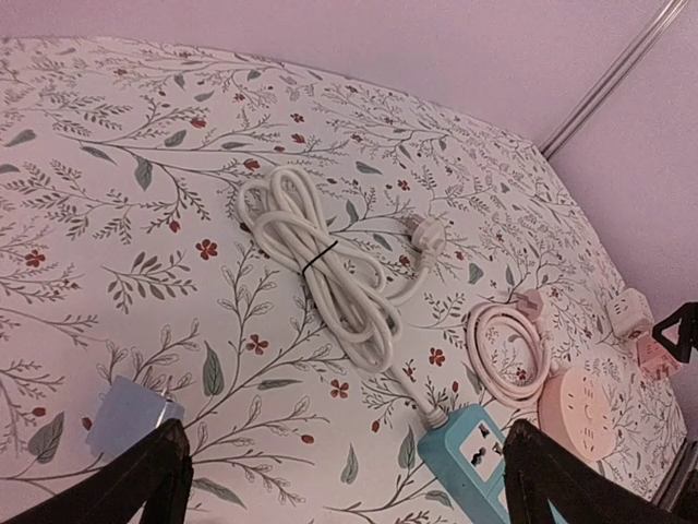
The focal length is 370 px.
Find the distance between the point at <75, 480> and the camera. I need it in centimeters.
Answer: I'd say 13.7 cm.
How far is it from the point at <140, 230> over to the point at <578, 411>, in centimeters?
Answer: Roughly 40.6 cm.
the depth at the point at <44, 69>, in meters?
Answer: 0.280 m from the camera.
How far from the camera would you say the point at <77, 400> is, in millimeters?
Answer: It's roughly 162 mm from the lens.
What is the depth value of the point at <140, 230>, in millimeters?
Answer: Depth: 240 mm.
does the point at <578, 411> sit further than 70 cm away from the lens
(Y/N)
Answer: N
